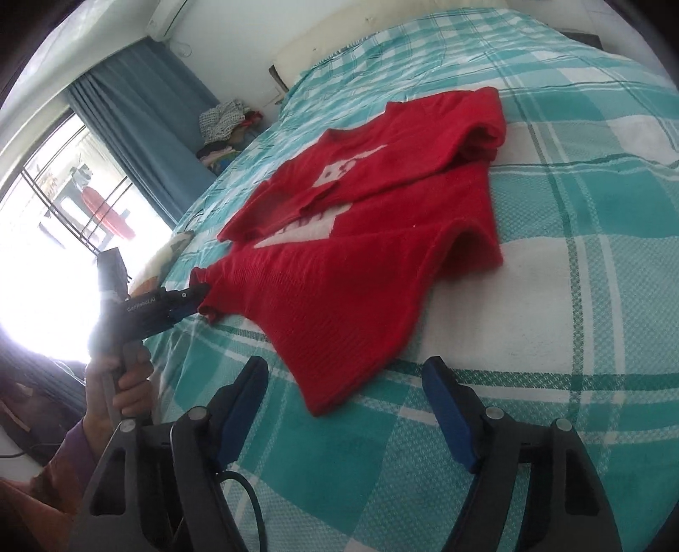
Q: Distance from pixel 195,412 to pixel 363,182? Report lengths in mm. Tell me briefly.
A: They're about 238 millimeters apart.
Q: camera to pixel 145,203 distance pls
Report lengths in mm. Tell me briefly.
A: About 1620 millimeters.
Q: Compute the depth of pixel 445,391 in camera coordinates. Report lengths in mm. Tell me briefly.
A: I'd say 83 millimeters.
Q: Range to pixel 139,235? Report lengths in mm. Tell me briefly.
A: 2240 millimeters, roughly.
